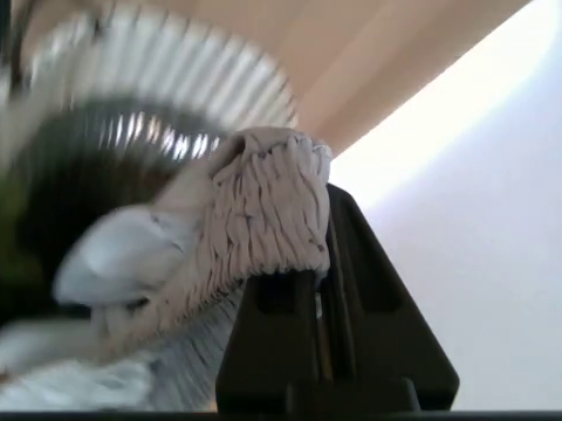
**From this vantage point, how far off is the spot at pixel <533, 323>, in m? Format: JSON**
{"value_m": 0.605}

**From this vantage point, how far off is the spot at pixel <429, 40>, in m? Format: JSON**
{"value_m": 0.782}

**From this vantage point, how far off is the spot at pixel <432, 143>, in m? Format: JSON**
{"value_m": 0.784}

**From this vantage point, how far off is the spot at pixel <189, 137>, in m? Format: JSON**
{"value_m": 0.662}

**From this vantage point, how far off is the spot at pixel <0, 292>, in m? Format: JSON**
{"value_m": 0.326}

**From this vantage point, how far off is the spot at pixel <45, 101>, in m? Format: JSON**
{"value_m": 0.441}

